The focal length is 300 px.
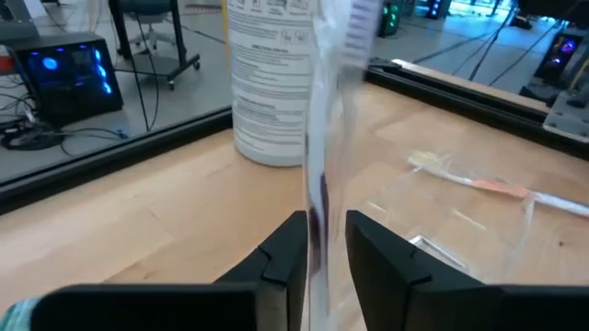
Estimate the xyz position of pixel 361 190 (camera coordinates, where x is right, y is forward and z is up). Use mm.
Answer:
(62, 287, -21)

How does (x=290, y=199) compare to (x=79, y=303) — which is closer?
(x=79, y=303)

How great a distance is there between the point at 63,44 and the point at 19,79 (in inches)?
16.78

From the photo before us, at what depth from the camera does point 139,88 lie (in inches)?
90.62

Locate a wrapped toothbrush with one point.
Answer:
(324,109)

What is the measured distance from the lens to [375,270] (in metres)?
0.075

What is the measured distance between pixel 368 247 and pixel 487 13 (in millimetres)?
6021

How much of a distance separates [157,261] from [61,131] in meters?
2.180

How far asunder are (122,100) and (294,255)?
2.563 meters

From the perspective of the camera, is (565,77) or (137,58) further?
(565,77)

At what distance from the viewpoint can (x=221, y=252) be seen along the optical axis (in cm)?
21.9

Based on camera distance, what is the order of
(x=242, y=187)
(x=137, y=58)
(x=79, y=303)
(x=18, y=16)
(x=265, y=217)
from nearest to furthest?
(x=79, y=303), (x=265, y=217), (x=242, y=187), (x=18, y=16), (x=137, y=58)

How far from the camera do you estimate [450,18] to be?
486.3 cm

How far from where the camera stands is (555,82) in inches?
117.11

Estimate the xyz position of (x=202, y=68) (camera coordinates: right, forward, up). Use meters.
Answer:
(-0.924, 2.895, 0.976)

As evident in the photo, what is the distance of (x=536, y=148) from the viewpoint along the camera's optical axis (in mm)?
376

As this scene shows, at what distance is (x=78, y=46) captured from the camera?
1823mm

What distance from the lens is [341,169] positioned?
0.969ft
